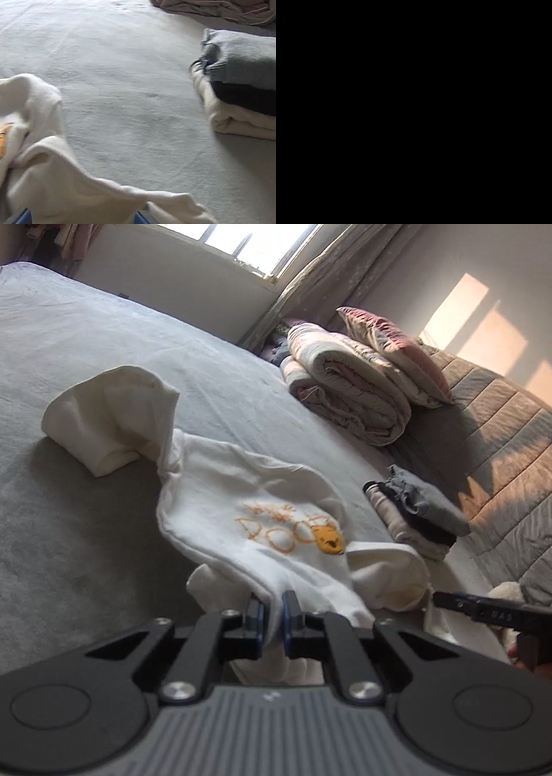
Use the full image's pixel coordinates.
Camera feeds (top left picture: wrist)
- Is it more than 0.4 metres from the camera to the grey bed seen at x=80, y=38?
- yes
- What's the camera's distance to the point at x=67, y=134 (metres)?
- approximately 0.336 metres
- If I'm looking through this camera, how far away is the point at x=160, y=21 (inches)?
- approximately 31.4 inches
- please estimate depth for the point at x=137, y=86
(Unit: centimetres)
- approximately 45.5 centimetres
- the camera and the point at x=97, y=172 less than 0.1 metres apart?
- no
